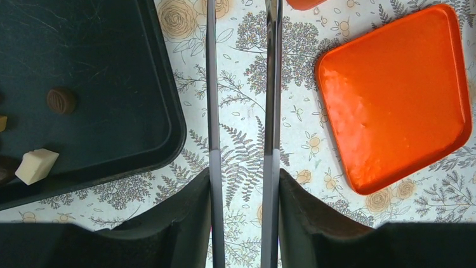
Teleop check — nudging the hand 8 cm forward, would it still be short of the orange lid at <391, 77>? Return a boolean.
True
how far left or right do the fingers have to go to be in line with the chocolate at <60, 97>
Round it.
Left: 16 cm.
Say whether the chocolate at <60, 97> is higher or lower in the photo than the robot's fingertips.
Higher.
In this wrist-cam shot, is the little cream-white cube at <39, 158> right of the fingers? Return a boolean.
False
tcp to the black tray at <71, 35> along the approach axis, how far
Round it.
Around 15 cm.
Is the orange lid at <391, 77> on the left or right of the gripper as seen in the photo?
Right.
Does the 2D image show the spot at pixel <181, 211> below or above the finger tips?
Below.
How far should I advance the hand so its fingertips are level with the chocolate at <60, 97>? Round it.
Around 10 cm.
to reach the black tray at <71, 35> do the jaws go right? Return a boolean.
False
